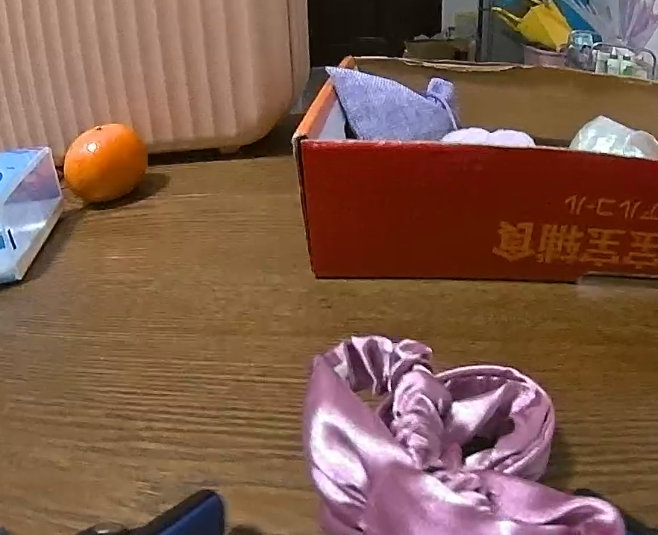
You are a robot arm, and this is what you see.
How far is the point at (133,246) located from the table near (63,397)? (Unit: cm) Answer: Roughly 12.8 cm
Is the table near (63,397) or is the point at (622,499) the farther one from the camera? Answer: The table near (63,397)
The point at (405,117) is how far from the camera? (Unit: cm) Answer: Roughly 33.4 cm
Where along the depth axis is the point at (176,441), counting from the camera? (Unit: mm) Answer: Roughly 188 mm
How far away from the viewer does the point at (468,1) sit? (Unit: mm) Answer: Roughly 4160 mm
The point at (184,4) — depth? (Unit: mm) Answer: Roughly 373 mm
